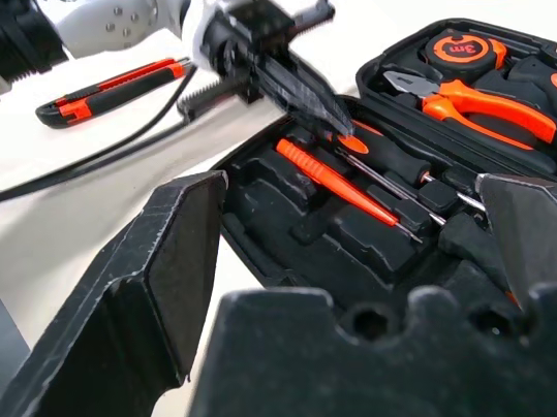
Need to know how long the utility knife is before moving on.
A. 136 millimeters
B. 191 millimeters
A. 136 millimeters
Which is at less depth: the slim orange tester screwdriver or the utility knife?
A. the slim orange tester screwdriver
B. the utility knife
A. the slim orange tester screwdriver
